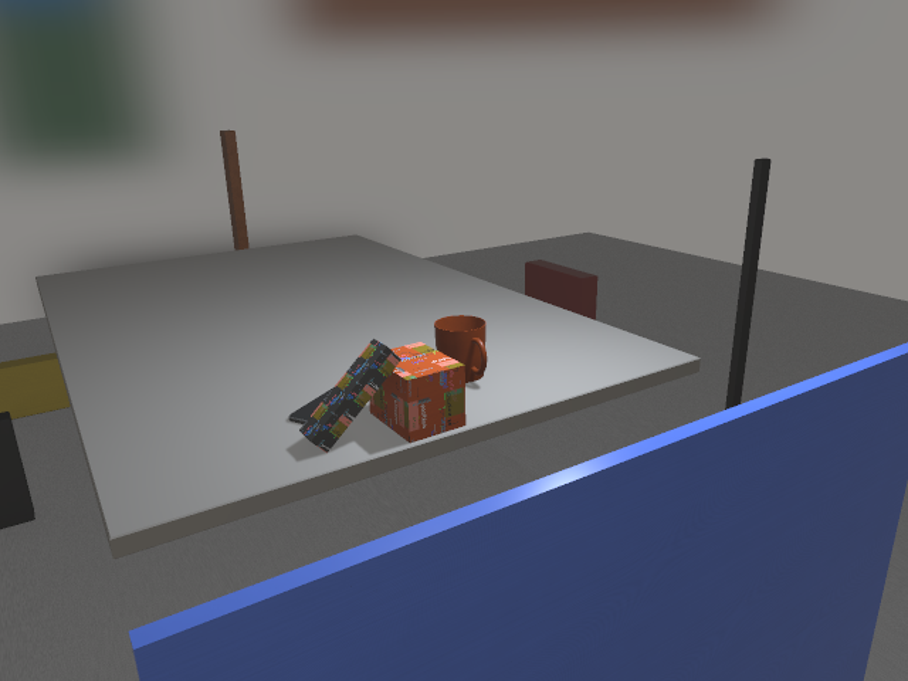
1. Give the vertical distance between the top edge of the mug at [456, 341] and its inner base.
About 9.4 cm
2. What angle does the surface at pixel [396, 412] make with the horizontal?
About 90°
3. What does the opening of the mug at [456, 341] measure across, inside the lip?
About 8.8 cm
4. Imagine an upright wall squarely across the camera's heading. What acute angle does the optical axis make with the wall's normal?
About 19°
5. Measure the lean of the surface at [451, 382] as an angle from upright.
About 0°
